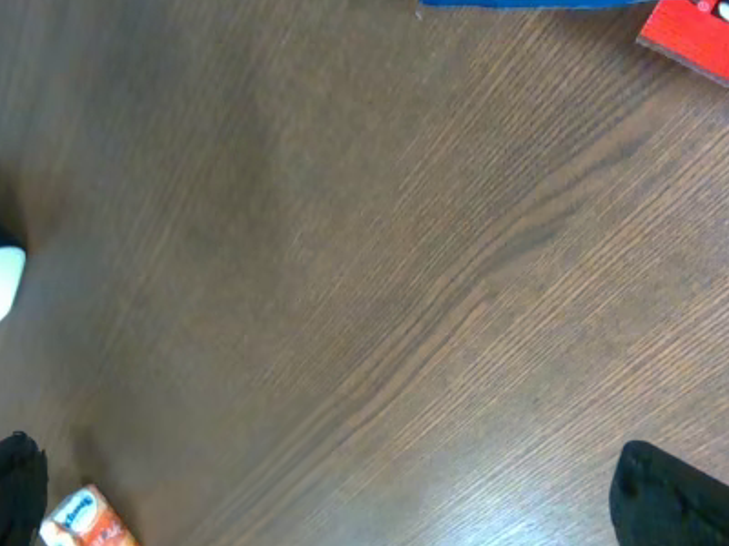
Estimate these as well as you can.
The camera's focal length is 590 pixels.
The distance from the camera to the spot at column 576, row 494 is 33.1 cm.
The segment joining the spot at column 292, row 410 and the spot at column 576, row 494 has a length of 17.5 cm.
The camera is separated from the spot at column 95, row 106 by 37.1 cm.
